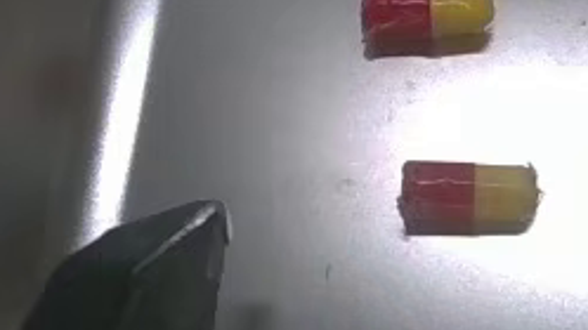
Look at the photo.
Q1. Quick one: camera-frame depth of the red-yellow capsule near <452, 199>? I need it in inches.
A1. 5.0 inches

